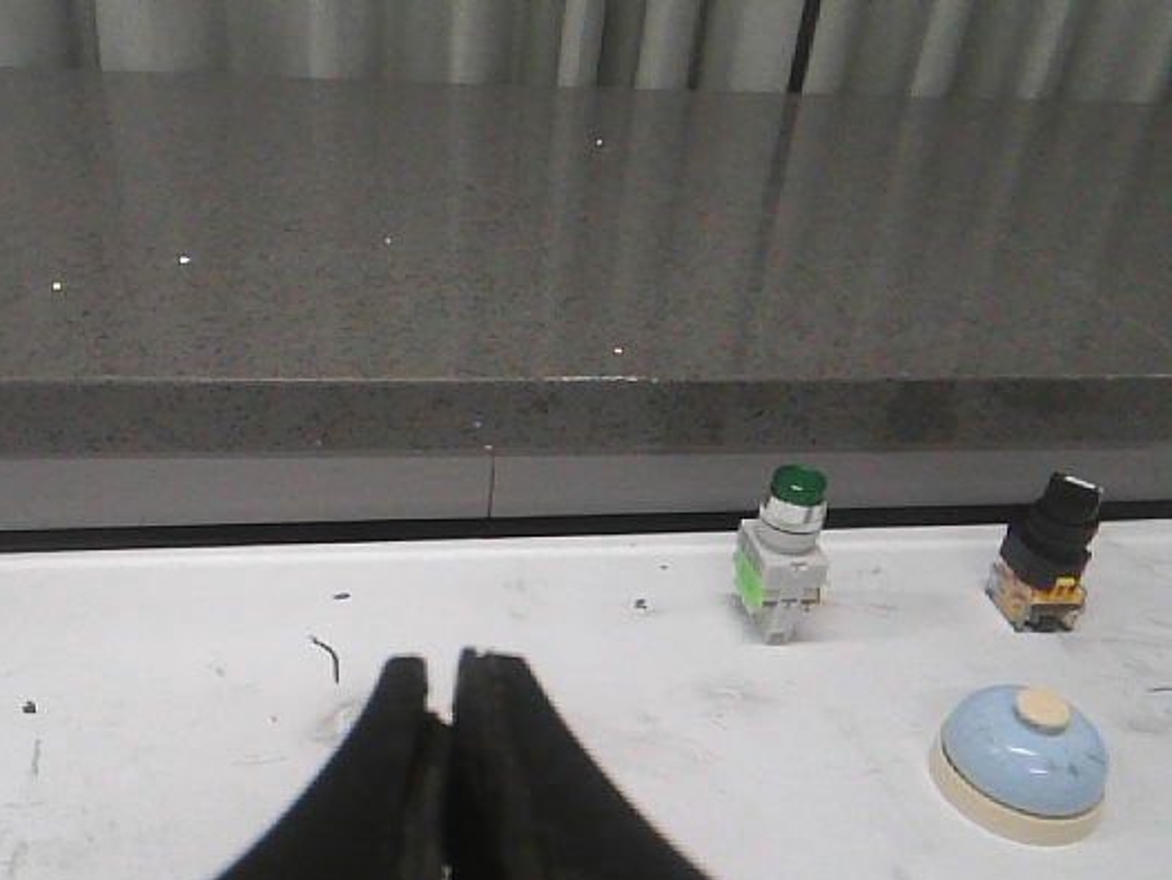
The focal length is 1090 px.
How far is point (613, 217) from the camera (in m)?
0.74
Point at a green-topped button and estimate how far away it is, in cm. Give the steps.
Pixel: (798, 484)
Edges: (771, 478), (825, 492)
Size in the image = √((825 − 771)² + (492 − 478)²) = 56 px
Physical size ≈ 2.3 cm
Distance = focal length × physical size / size in the image = 1090 × 2.3 / 56 = 44.8 cm
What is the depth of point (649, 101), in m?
1.05
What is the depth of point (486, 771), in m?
0.10
